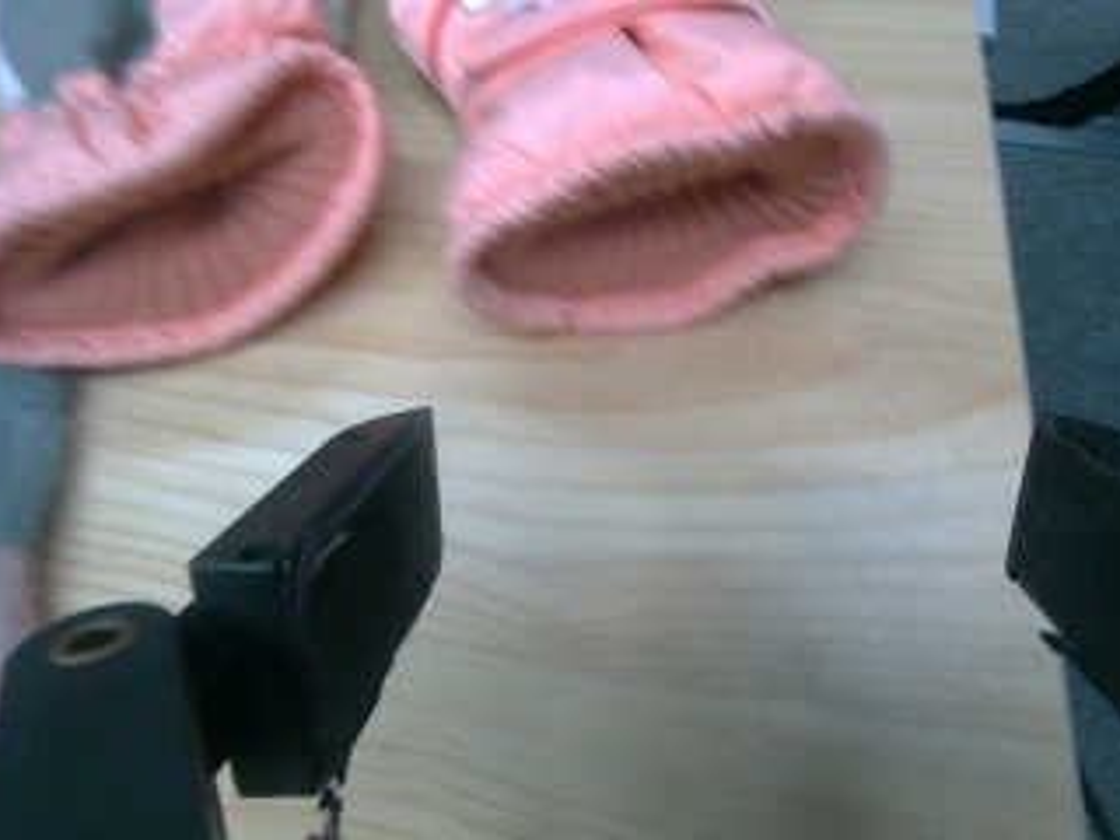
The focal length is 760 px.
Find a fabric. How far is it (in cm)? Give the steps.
Pixel: (670, 183)
Edges: (460, 166), (883, 166)
Apparent size = 883 - 460 = 423 px
True size ≈ 8.8 cm
Depth = focal length * true size / apparent size = 760 * 8.8 / 423 = 15.8 cm
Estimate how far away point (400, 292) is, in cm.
19.6
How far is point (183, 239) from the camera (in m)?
0.17
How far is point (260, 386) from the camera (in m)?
0.18
